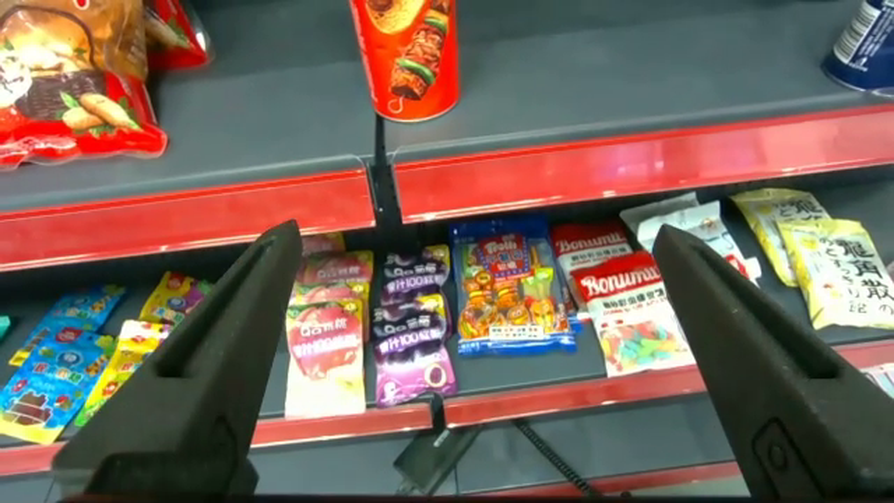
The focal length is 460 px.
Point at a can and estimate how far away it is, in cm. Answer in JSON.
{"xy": [405, 27], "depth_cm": 27.6}
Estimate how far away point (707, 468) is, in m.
0.926
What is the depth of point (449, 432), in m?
0.942
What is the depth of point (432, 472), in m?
0.907
